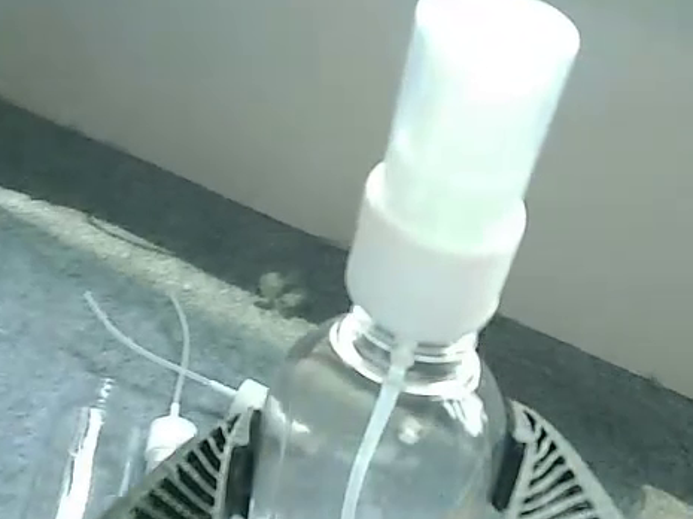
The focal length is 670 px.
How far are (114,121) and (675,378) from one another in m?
0.476

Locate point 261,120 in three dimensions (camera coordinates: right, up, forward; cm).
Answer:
(-6.3, 10.3, 50.5)

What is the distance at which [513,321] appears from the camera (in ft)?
1.522

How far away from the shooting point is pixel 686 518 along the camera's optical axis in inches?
13.36

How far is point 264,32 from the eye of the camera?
18.70 inches

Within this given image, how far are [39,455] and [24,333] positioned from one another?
0.091 meters

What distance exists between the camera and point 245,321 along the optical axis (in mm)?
416

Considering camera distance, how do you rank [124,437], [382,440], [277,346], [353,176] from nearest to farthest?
1. [382,440]
2. [124,437]
3. [277,346]
4. [353,176]

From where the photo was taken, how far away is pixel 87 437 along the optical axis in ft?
1.055

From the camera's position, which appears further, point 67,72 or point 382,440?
point 67,72

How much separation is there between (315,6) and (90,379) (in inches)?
10.71

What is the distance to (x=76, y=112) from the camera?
0.596 meters

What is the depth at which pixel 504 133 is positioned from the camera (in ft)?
0.240

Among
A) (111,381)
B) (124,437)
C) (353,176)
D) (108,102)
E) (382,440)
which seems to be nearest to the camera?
(382,440)

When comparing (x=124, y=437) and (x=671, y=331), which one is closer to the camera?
(x=124, y=437)

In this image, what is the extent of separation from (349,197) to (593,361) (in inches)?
8.06

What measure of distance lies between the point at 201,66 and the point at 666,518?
425mm

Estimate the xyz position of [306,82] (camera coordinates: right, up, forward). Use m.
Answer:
(-0.028, 0.122, 0.475)

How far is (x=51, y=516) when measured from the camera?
11.14 inches

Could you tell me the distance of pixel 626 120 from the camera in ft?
1.257

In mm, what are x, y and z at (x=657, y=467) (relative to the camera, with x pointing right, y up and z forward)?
(174, -116, 367)

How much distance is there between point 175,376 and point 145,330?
43 millimetres

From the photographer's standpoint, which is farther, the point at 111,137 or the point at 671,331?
the point at 111,137
